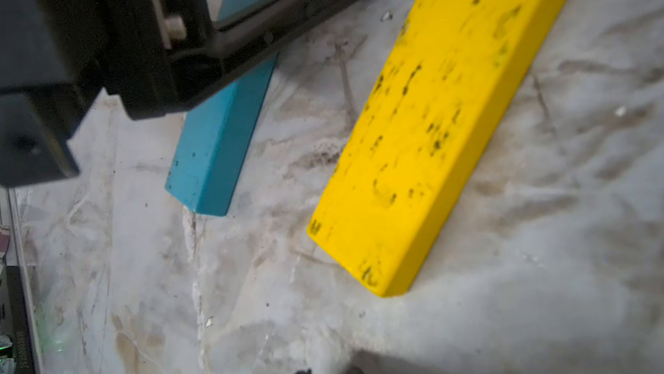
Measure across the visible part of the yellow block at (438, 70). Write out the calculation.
True span ≈ 3.1 cm
Endpoints: (394, 47), (506, 107)
Apparent span = √((506 − 394)² + (107 − 47)²) = 127 px
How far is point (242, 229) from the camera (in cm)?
13.8
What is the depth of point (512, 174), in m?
0.082
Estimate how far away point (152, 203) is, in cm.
18.7
